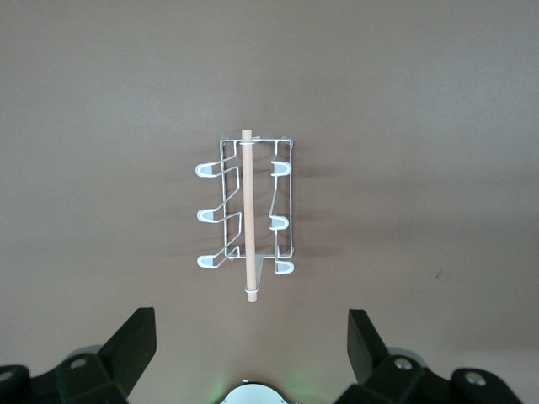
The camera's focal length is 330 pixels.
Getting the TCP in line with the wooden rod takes 2.5 centimetres to the left and 13.3 centimetres up.
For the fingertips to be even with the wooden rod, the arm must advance 28.3 centimetres.
